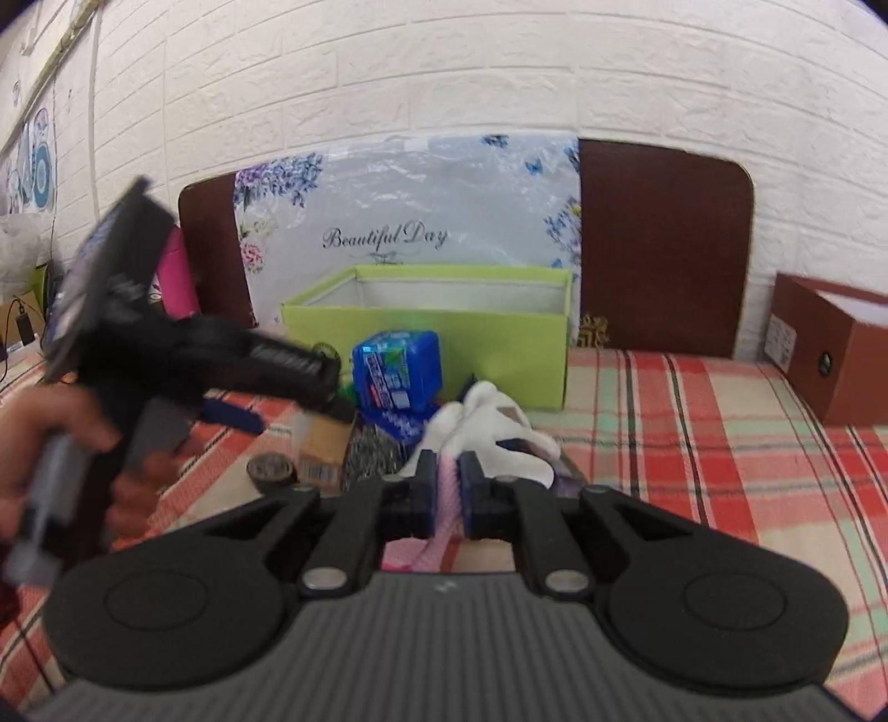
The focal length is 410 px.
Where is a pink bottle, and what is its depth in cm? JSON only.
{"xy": [173, 274], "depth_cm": 56.0}
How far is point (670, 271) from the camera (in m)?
0.41
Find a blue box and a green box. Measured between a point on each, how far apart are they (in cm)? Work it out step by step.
Blue box: at (395, 372), depth ~ 31.1 cm
Green box: at (500, 322), depth ~ 32.6 cm
Offset in the image plane ~ 9.0 cm
Depth offset = 32.6 - 31.1 = 1.5 cm
Distance = sqrt(offset in the image plane**2 + depth offset**2) = sqrt(9.0**2 + 1.5**2) = 9.1 cm
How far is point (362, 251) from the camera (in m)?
0.51
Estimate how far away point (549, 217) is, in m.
0.43
